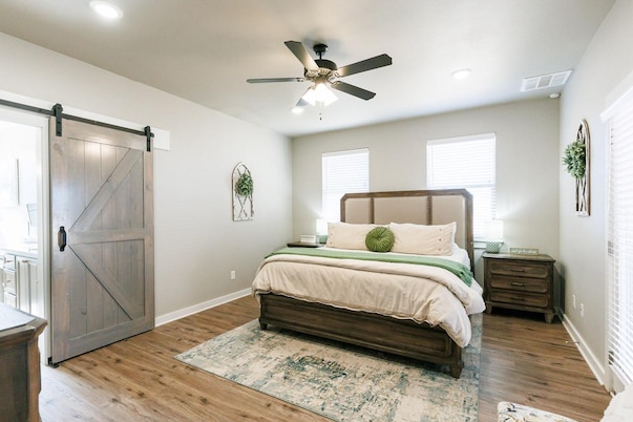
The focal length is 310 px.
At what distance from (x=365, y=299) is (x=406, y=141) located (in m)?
3.03

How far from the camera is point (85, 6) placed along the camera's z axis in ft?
6.97

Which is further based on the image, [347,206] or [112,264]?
[347,206]

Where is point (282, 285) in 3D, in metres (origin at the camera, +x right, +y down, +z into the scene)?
(-0.35, 0.77, 3.18)

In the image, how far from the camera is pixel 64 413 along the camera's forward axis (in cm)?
201

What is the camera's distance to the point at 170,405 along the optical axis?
6.85ft

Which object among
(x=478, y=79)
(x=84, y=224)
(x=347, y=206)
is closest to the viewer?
(x=84, y=224)

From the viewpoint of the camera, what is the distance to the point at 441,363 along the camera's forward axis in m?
2.47

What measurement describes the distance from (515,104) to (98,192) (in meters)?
5.11

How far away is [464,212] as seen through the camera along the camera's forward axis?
439cm

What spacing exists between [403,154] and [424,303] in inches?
118

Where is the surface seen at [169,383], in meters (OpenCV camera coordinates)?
(-1.14, 1.34, 2.35)

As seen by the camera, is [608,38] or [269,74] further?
[269,74]

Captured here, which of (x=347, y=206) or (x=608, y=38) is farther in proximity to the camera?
(x=347, y=206)

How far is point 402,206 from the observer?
4803mm

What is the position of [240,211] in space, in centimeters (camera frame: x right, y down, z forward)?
(-118, 1, 479)

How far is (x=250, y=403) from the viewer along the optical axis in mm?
2118

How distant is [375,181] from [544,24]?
2.98 m

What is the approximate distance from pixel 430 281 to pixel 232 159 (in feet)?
10.9

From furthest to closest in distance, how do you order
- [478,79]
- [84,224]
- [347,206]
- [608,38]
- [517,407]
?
1. [347,206]
2. [478,79]
3. [84,224]
4. [608,38]
5. [517,407]

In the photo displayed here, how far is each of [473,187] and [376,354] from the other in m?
2.88

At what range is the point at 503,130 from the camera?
4.28 m

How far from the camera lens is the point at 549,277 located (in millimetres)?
3631
